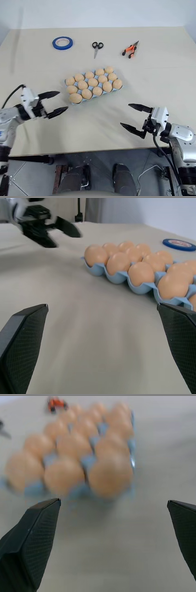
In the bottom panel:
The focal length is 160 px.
depth of the spot at (85, 442): 19 cm
lens-to-spot at (24, 459) distance: 17 cm
distance camera to the spot at (190, 546): 7 cm
the spot at (195, 522) z distance from camera: 7 cm
the spot at (174, 508) depth: 9 cm
distance between the spot at (174, 508) and the spot at (195, 522): 2 cm
range to the spot at (29, 520): 7 cm
distance camera to the spot at (191, 554): 7 cm
